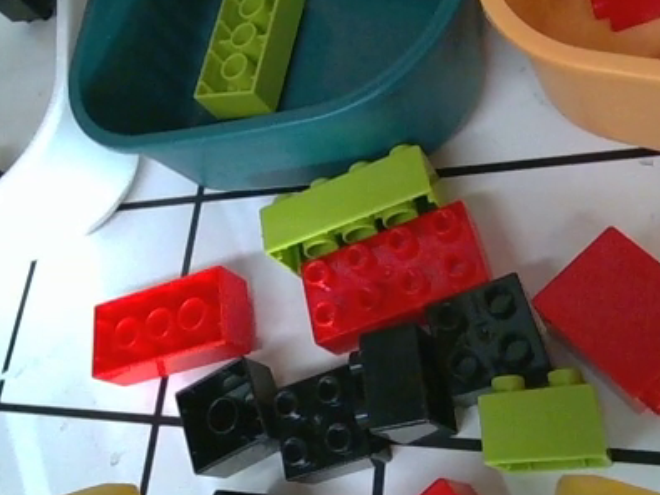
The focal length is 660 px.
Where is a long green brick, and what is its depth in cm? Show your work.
Location: (388, 191)
Opposite edges: (264, 246), (432, 168)
Size in the image = √((432 - 264)² + (246 - 168)²) = 185 px
Real size ≈ 6.5 cm
Depth = focal length · real size / size in the image = 660 · 6.5 / 185 = 23.2 cm
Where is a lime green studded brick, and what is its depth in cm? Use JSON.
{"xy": [251, 47], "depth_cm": 28.8}
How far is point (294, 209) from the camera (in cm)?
23.7
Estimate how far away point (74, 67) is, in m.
0.264
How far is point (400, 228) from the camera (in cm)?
22.5
